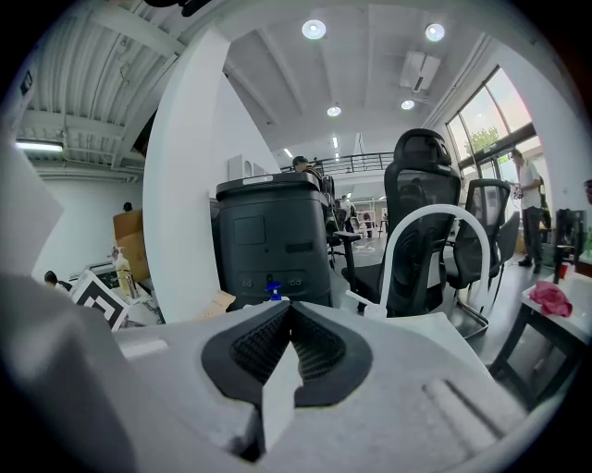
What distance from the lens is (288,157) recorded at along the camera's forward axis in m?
5.74

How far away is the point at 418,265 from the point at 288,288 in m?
0.60

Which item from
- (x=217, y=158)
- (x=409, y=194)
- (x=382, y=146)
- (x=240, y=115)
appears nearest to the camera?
(x=409, y=194)

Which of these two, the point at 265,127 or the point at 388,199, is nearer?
the point at 388,199

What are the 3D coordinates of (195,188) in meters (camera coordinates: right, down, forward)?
(-0.405, -0.187, 0.502)

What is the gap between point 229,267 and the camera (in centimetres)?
63.9

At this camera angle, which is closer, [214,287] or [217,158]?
[214,287]

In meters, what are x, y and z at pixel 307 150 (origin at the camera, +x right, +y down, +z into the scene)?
(0.648, -3.593, 5.477)

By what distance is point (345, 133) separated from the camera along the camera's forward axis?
4642mm

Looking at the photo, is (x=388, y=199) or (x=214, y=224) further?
(x=214, y=224)

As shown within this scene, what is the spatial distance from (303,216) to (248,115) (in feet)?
10.36

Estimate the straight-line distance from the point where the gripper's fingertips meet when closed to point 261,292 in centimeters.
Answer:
57.6

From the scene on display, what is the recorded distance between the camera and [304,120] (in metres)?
4.51

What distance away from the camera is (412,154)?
405 mm

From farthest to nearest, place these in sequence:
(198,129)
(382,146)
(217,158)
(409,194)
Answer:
1. (382,146)
2. (217,158)
3. (198,129)
4. (409,194)

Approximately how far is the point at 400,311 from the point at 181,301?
2.945 ft

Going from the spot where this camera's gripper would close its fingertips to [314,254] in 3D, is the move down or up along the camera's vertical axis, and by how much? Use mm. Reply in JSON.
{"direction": "down", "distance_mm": 41}

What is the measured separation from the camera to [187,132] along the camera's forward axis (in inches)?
16.83

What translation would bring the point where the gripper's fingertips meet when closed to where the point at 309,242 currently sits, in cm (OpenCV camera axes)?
(8.1, -1.3, 50.3)

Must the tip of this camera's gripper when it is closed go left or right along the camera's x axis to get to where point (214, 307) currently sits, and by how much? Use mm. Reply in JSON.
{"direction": "left", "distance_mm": 157}

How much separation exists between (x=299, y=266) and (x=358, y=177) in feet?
18.96

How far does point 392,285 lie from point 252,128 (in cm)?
343.1

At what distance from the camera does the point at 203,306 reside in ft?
1.62

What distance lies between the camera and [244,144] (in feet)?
7.40

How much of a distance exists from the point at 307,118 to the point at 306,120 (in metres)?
0.09

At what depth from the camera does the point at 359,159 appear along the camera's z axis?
507.8cm

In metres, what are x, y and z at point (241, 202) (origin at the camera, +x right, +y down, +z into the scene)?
(-0.231, -0.140, 0.609)
